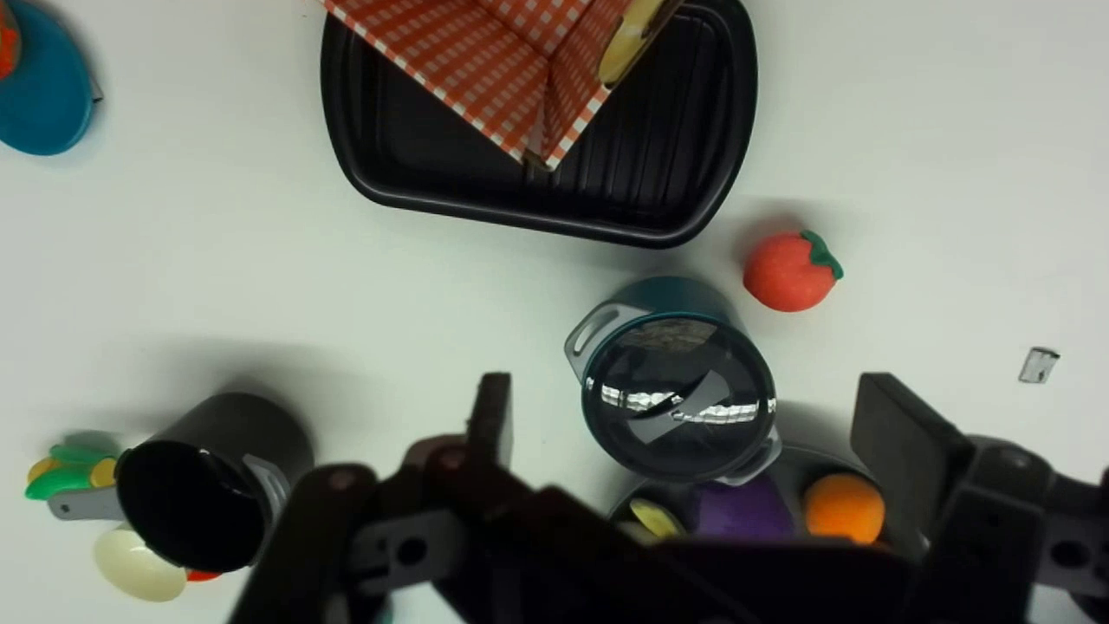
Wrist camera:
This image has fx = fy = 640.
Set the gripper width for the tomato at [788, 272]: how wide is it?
0.052 m

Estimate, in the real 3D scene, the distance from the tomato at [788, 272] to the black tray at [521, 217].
0.169 m

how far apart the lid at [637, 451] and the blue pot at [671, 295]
0.098 m

